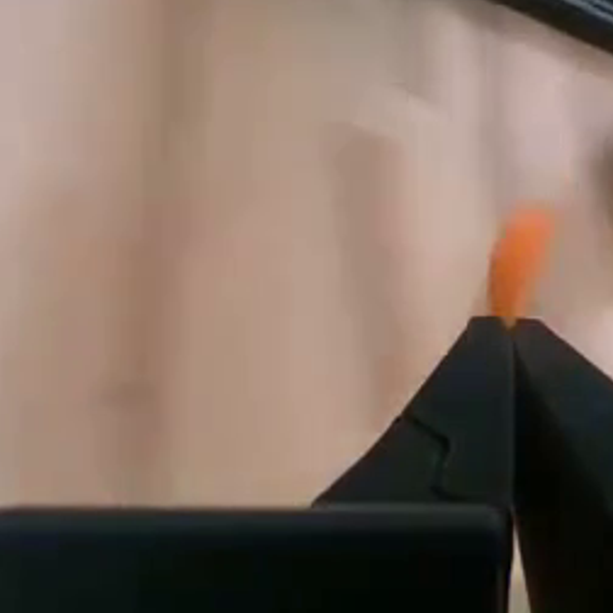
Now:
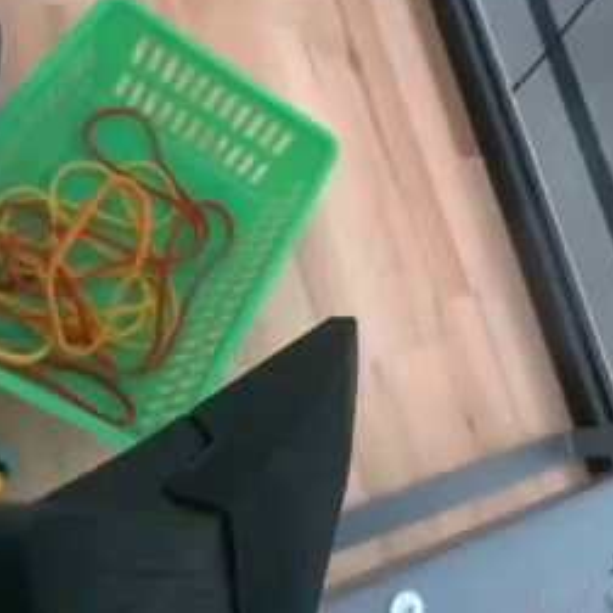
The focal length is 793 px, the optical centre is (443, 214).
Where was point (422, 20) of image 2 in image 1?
out of view
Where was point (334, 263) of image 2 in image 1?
out of view
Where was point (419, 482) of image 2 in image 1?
out of view
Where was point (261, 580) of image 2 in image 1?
on the gripper
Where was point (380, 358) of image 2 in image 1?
out of view
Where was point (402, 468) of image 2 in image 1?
out of view
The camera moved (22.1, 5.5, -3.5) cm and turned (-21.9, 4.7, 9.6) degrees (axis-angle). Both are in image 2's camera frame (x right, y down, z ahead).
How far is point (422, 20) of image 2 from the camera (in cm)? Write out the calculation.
Same point in image 1: out of view, so can't triangulate
Estimated depth ≈ 47.7 cm
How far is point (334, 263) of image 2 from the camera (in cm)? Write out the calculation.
Same point in image 1: out of view, so can't triangulate
Estimated depth ≈ 38.9 cm
